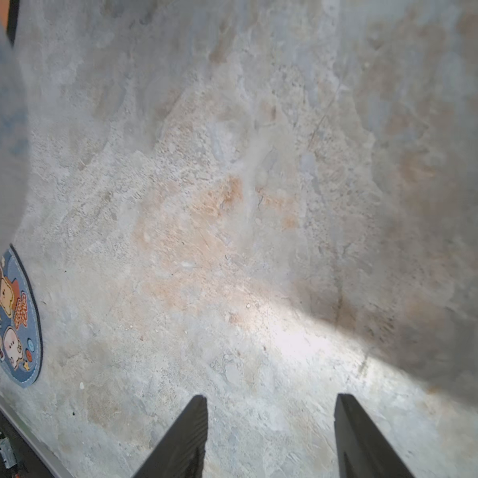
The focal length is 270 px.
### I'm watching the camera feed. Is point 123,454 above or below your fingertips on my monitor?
In the picture, point 123,454 is below the fingertips.

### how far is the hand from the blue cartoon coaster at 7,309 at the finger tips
375 millimeters away.

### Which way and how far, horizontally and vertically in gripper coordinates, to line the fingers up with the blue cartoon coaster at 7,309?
It's 308 millimeters to the left and 106 millimeters down in the gripper's frame.

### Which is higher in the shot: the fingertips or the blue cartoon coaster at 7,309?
In the shot, the blue cartoon coaster at 7,309 appears higher than the fingertips.

